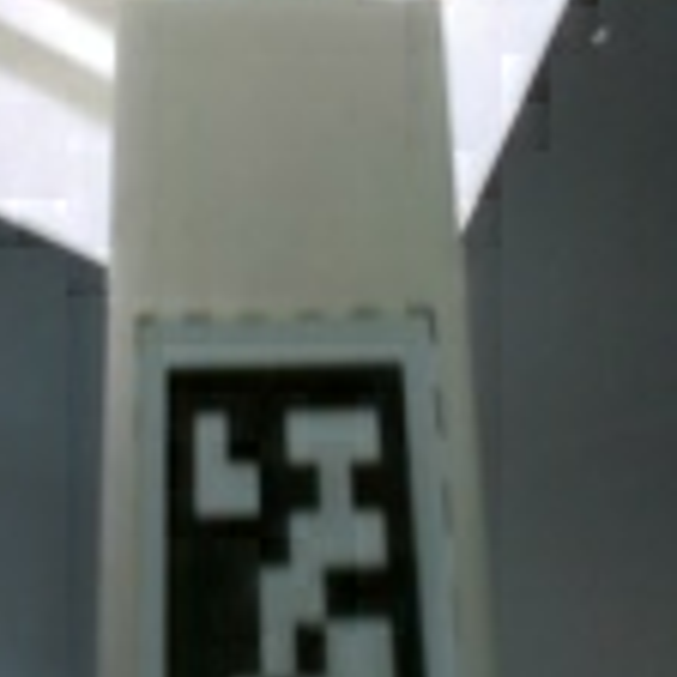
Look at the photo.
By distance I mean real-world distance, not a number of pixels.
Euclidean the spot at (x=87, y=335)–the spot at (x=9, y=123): 7.1 centimetres
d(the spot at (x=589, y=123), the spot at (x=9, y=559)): 17.0 centimetres
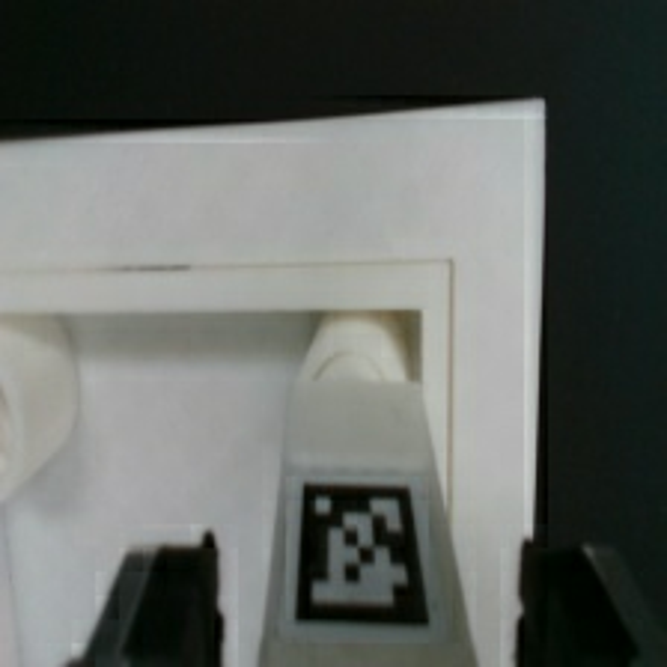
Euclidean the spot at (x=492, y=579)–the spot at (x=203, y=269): 9.0 centimetres
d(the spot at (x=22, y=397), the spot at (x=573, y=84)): 16.9 centimetres
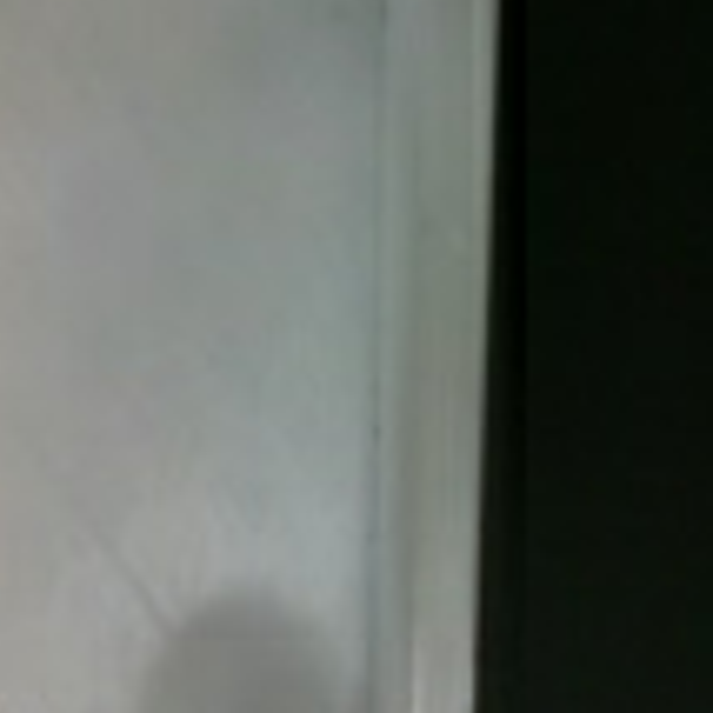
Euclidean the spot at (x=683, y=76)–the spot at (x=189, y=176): 6.2 centimetres
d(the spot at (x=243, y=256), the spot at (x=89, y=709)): 3.9 centimetres
